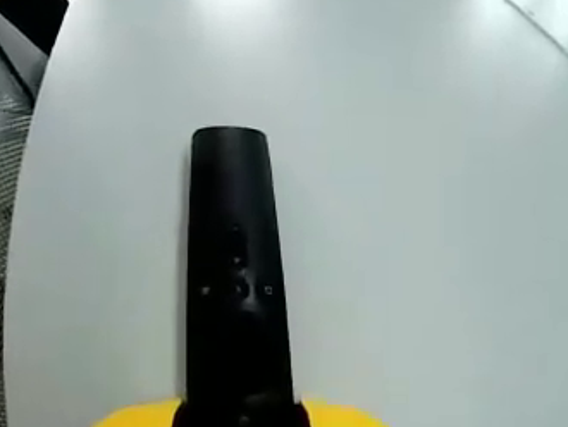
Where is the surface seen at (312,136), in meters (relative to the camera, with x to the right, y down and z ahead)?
(0.015, -0.041, 0.190)

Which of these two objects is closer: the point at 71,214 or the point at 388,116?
the point at 71,214

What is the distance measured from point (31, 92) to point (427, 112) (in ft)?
0.908

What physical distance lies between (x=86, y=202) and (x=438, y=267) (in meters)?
0.169

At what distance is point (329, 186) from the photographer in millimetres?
173

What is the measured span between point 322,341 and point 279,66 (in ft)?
0.562

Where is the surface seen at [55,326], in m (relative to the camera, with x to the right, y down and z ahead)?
(-0.095, 0.046, 0.125)

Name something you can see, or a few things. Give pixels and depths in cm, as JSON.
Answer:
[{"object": "long black remote", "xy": [238, 278], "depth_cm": 12.9}, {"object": "white table", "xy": [469, 171], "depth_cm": 18.7}]

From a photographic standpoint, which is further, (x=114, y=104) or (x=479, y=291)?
(x=114, y=104)

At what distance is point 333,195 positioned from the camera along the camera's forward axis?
0.170m

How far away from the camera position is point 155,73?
215 millimetres

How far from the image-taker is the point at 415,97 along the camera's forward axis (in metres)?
0.218

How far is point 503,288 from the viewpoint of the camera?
15.0 cm

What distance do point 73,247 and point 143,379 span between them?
0.070 m

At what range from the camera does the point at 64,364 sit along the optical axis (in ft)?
0.384

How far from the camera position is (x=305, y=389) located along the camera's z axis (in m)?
0.122

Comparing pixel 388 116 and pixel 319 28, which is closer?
pixel 388 116

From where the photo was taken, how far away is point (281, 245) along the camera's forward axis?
0.154 m
